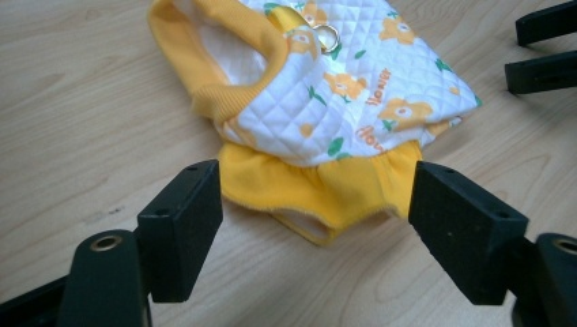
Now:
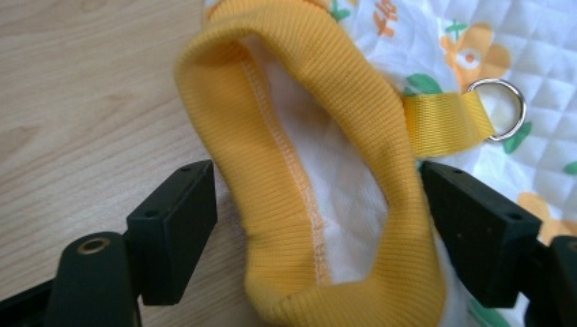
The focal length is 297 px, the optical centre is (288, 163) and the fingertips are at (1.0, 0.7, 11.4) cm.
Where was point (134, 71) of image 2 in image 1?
[120, 45]
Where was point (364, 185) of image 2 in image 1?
[253, 63]
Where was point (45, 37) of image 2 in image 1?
[64, 33]
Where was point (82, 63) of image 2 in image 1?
[88, 43]
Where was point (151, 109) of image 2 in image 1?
[132, 61]
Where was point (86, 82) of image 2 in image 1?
[91, 52]
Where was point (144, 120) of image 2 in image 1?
[128, 66]
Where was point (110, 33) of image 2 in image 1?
[104, 29]
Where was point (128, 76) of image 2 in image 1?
[117, 48]
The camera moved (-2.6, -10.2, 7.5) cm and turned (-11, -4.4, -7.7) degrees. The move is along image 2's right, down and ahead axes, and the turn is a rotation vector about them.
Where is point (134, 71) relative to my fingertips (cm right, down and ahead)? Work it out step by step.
In image 1: (120, 45)
Lens distortion: small
With the camera's turn undone = (120, 45) rotated by (11, 4.4, 7.7) degrees = (155, -43)
Shift in y = -43 - 71 = -114 px
Pixels from centre = -43 - 163 = -206 px
Depth = (focal length × move down - pixels from centre × move ahead) / shift = (297 × (-10.2) - (-206) × 7.5) / (-114) = (-3029.4 - (-1545)) / (-114) = -1484.4 / (-114) = 13.0 cm
Right of the camera = (x - centre x) × depth / focal length = (134 - 288) × 13.0 / 297 = -6.7 cm
Down from the camera = (y - centre y) × depth / focal length = (71 - 163) × 13.0 / 297 = -4.0 cm
From the fingertips = (right, down, depth) - fingertips = (-6.7, -4.0, 13.0) - (1.0, 0.7, 11.4) = (-7.7, -4.7, 1.6) cm
Is that point where the fingertips would close? no
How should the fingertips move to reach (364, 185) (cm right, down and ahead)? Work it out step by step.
In image 1: (253, 63)
Lens distortion: small
With the camera's turn undone = (253, 63) rotated by (11, 4.4, 7.7) degrees = (293, -8)
Shift in y = -8 - 185 = -193 px
Pixels from centre = -8 - 163 = -171 px
Depth = (focal length × move down - pixels from centre × move ahead) / shift = (297 × (-10.2) - (-171) × 7.5) / (-193) = (-3029.4 - (-1282.5)) / (-193) = -1746.9 / (-193) = 9.1 cm
Right of the camera = (x - centre x) × depth / focal length = (364 - 288) × 9.1 / 297 = 2.3 cm
Down from the camera = (y - centre y) × depth / focal length = (185 - 163) × 9.1 / 297 = 0.7 cm
From the fingertips = (right, down, depth) - fingertips = (2.3, 0.7, 9.1) - (1.0, 0.7, 11.4) = (1.3, 0.0, -2.3) cm
Is that point where the fingertips would close? yes
